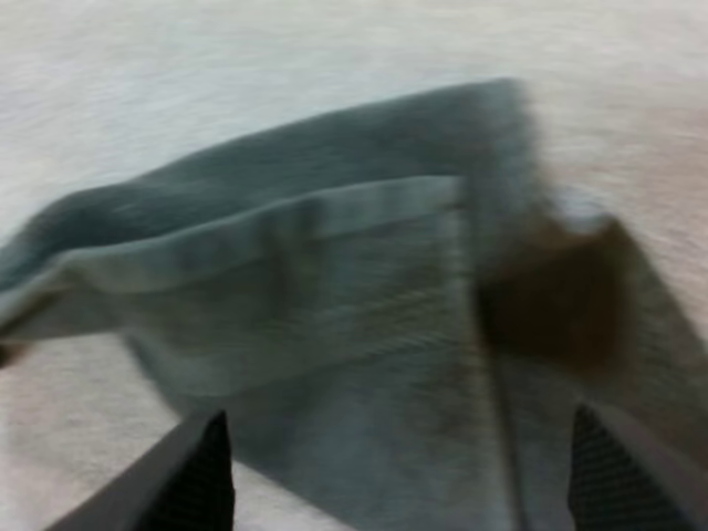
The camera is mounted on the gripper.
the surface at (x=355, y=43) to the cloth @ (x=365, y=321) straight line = 12.0 centimeters
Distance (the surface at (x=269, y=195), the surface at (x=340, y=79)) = 5.9 centimeters
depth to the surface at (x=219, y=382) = 29.4 centimeters
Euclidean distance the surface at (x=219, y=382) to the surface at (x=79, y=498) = 8.5 centimeters
